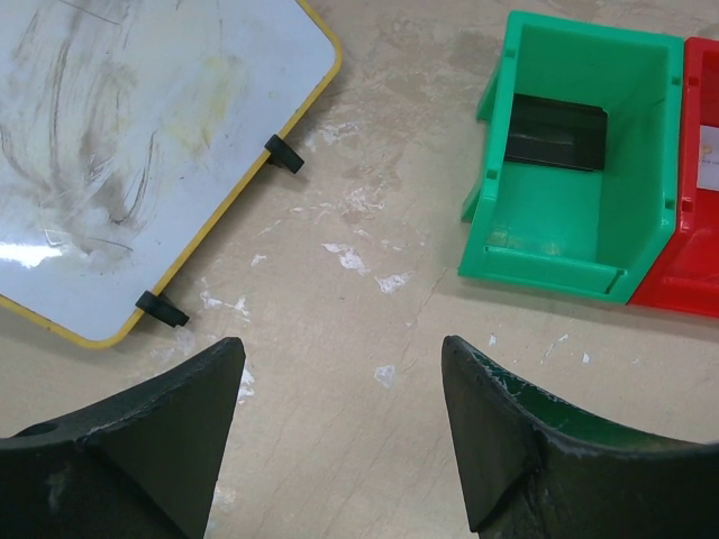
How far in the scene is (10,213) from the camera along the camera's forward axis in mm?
268

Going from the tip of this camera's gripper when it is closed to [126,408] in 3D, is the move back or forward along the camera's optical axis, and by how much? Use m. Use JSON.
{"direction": "back", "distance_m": 0.064}

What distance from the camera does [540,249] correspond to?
34.4cm

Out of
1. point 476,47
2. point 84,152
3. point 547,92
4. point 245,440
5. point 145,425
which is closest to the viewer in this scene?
point 145,425

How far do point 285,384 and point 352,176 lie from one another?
0.172 meters

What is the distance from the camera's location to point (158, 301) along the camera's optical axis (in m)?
0.302

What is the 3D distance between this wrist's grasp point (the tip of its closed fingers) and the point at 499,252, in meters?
0.183

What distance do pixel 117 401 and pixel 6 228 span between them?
255 mm

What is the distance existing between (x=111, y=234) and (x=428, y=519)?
11.66 inches

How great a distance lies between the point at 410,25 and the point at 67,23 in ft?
0.865

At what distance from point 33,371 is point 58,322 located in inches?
3.03

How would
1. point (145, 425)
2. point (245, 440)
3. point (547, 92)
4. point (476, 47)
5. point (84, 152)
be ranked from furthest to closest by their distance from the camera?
1. point (476, 47)
2. point (547, 92)
3. point (245, 440)
4. point (84, 152)
5. point (145, 425)

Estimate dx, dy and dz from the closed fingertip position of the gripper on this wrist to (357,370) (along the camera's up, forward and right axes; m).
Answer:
(-0.047, 0.179, 0.003)

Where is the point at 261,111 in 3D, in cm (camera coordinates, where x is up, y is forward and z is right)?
(12.3, 33.0, -7.9)

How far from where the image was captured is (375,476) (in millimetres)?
313

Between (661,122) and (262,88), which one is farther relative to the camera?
(262,88)

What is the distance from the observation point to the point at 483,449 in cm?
10.0

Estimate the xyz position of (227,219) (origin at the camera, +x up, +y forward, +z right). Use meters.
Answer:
(0.044, 0.352, -0.111)

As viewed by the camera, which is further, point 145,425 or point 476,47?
point 476,47

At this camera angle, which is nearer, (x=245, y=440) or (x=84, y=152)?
(x=84, y=152)

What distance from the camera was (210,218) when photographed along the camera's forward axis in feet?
1.064

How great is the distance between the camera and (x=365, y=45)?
1.261 ft

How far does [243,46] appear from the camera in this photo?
0.317 m

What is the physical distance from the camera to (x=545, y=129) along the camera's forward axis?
0.358m

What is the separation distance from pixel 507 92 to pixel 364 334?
0.647ft

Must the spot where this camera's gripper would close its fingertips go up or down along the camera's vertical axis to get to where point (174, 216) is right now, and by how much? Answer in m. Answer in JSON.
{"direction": "up", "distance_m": 0.066}

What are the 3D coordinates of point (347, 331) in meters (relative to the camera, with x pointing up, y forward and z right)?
(-0.044, 0.333, -0.013)
